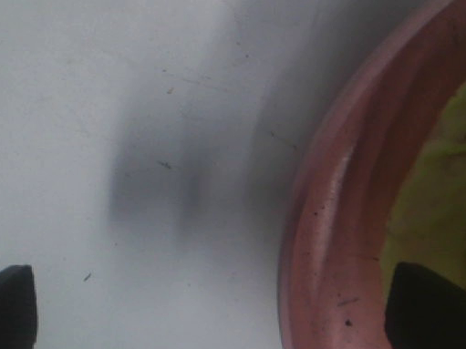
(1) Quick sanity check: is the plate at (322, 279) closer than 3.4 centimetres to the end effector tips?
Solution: No
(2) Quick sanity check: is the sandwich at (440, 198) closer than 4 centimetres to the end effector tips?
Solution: No
